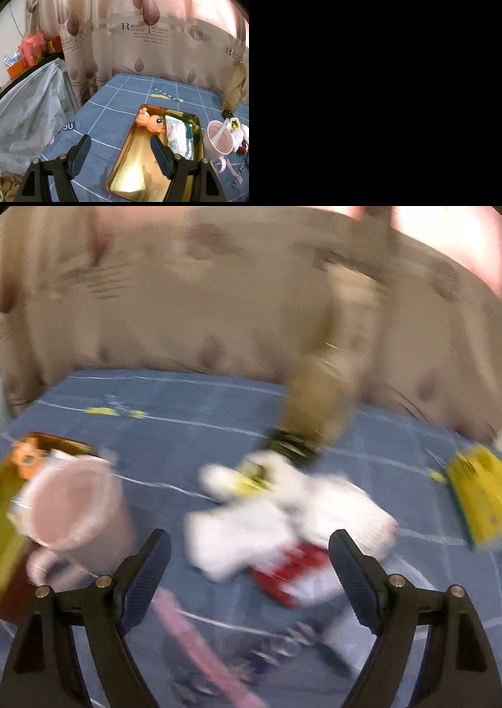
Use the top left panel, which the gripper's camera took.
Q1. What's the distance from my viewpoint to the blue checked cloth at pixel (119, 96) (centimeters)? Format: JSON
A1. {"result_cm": 39.6}

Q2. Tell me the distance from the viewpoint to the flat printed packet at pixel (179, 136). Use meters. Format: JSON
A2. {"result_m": 0.198}

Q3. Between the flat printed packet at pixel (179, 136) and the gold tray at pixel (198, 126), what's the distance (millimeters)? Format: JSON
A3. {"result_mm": 70}

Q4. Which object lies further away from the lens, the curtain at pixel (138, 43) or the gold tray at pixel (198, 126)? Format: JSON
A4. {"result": "curtain"}

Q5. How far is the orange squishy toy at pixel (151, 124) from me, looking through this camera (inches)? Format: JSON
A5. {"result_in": 9.2}

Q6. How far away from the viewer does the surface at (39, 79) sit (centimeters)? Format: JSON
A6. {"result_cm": 46.0}

